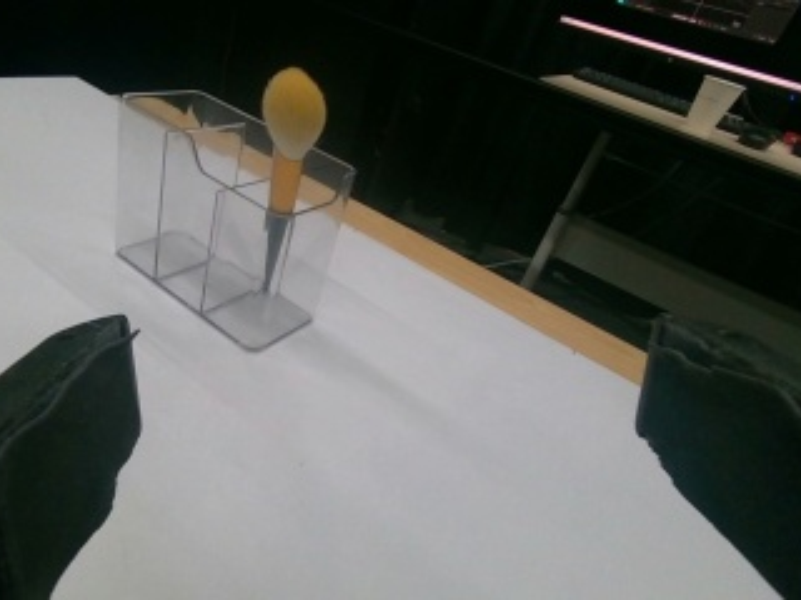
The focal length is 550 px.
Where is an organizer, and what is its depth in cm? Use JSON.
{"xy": [226, 246], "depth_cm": 28.7}
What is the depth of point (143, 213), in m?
0.32
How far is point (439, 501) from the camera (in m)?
0.25
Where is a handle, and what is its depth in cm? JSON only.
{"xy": [286, 183], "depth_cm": 23.9}
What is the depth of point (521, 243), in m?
2.11
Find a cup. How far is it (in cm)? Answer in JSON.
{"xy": [712, 103], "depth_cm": 108.2}
